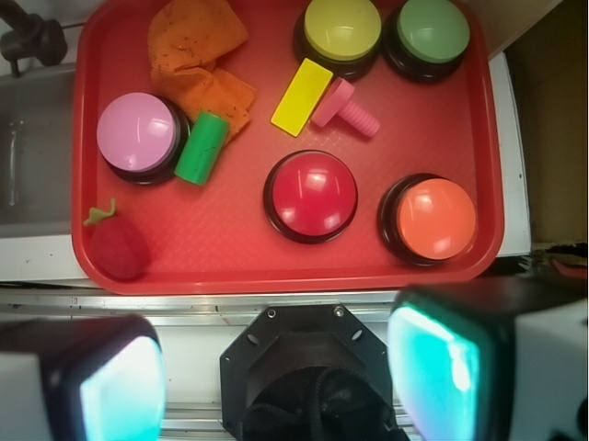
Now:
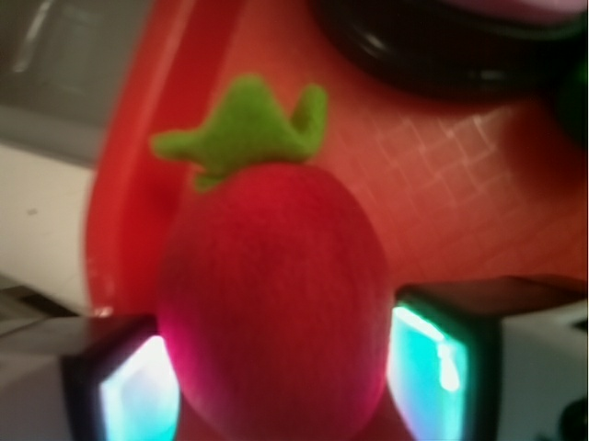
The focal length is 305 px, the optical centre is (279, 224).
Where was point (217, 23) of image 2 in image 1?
[90, 182]
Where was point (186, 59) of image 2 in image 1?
[84, 196]
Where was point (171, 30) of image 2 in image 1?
[77, 191]
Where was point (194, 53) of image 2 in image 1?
[86, 194]
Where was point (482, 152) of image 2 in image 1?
[170, 195]
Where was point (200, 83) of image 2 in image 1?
[90, 201]
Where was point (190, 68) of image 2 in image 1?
[86, 198]
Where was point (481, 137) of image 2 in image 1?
[169, 191]
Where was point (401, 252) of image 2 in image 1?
[158, 227]
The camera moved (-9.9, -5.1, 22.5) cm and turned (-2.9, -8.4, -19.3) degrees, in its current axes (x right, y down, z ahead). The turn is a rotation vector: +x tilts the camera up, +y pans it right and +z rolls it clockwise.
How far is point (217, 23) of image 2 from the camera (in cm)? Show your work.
Match in image 1: (90, 182)
Lens distortion: too large to triangulate
Depth by eye ≈ 8.3 cm
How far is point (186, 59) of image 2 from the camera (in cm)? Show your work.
Match in image 1: (84, 196)
Lens distortion: too large to triangulate
Depth by eye ≈ 7.9 cm
